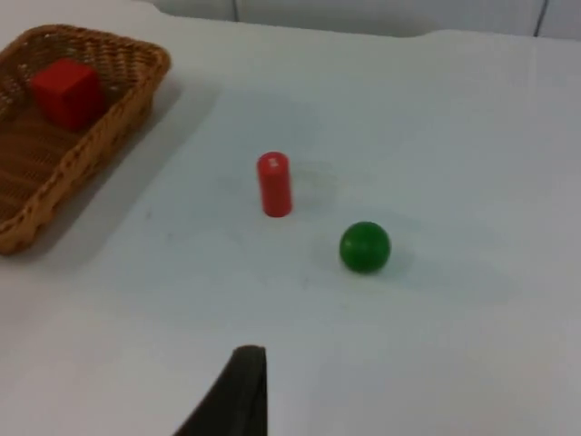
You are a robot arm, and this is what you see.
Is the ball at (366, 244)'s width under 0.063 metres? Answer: Yes.
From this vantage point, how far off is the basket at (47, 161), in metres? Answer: 0.583
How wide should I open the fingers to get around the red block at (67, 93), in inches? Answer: 2.9
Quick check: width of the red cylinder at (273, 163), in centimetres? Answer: 2.7
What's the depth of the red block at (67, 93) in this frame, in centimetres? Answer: 57.5
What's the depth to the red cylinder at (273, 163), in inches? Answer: 19.2
